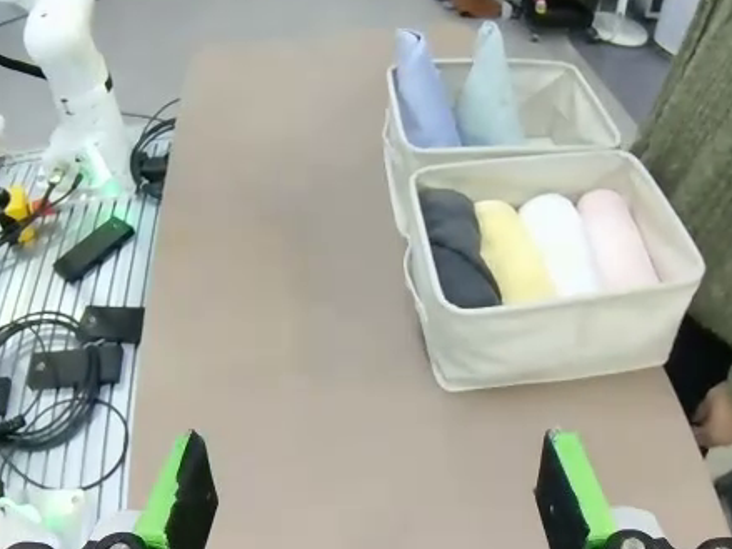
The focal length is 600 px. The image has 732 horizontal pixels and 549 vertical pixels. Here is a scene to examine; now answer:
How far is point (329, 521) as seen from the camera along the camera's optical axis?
540 millimetres

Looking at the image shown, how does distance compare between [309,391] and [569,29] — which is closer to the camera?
[309,391]

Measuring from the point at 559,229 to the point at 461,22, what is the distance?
2.893 metres

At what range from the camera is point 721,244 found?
23.70 inches

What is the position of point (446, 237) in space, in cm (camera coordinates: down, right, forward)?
(-3.9, 8.4, 63.2)

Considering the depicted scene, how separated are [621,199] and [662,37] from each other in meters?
2.923

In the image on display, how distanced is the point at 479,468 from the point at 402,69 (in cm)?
51.3

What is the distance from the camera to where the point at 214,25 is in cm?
327.4

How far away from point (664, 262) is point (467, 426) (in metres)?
0.289

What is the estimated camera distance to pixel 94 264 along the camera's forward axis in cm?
96.6

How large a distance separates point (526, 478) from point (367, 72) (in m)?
0.790

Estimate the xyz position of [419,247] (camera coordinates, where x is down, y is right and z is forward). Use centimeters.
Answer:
(-2.7, 5.4, 61.4)

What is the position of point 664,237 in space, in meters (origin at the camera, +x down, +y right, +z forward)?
(-0.042, 0.339, 0.631)

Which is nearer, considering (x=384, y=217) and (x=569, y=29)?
(x=384, y=217)

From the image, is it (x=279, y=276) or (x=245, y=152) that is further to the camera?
(x=245, y=152)

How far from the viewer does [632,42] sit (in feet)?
9.903

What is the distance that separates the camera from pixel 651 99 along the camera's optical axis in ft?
8.711

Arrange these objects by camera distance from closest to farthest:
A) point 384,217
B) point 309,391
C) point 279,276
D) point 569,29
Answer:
point 309,391
point 279,276
point 384,217
point 569,29

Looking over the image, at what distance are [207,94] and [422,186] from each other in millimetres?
563

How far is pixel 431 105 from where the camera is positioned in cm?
78.0

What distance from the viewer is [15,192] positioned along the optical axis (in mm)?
982

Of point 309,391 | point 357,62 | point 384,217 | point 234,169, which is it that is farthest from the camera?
point 357,62

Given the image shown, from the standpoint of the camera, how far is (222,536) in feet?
1.737
